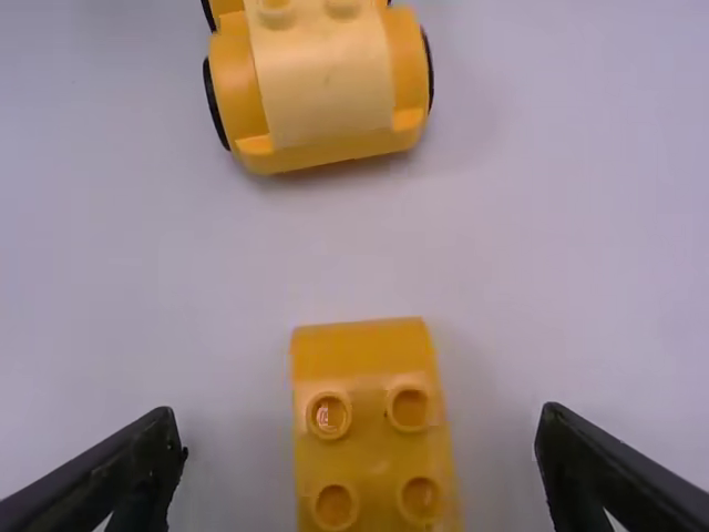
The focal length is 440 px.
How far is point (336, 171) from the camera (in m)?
0.135
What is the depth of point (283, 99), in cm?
10.4
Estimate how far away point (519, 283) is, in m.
0.122
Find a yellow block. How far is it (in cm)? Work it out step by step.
Location: (370, 427)
Opposite edges: (294, 433), (446, 424)
Apparent span = sqrt((446 - 294)^2 + (433 - 424)^2) = 152 px
True span: about 3.0 cm
Depth = focal length * true span / apparent span = 440 * 3.0 / 152 = 8.7 cm
